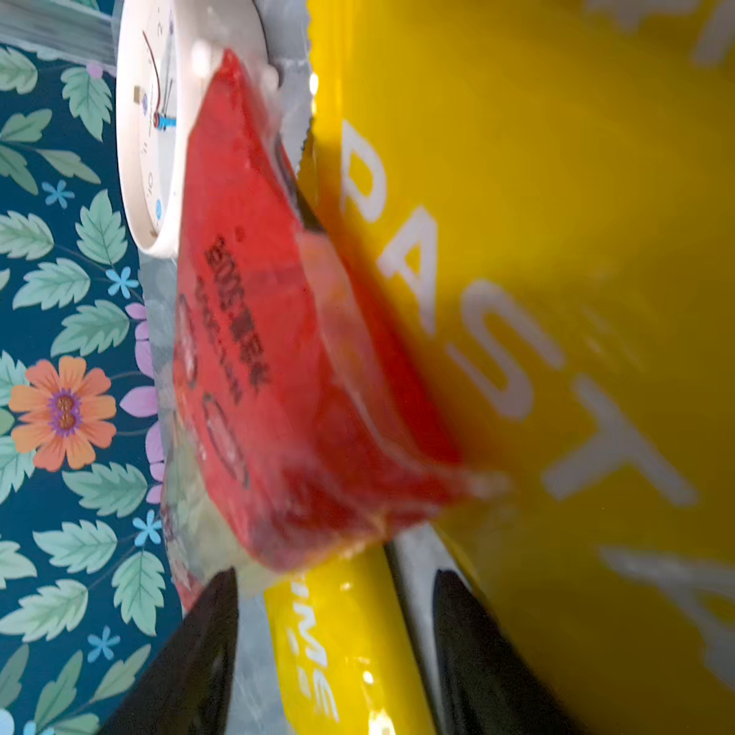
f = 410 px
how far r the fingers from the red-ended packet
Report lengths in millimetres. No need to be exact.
63
